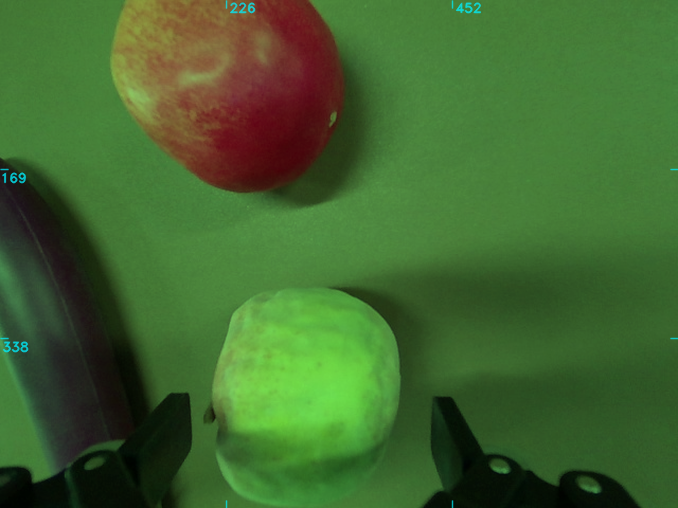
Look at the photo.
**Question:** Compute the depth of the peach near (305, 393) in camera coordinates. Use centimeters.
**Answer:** 12.7 cm

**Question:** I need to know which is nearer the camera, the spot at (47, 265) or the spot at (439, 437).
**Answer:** the spot at (439, 437)

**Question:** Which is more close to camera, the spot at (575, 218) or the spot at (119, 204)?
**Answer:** the spot at (575, 218)

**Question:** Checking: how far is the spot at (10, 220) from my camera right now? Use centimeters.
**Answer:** 17.3 cm

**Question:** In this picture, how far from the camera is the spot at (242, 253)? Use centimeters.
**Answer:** 19.4 cm

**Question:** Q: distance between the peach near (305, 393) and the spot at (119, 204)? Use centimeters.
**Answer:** 14.4 cm

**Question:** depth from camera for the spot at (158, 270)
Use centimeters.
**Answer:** 20.2 cm

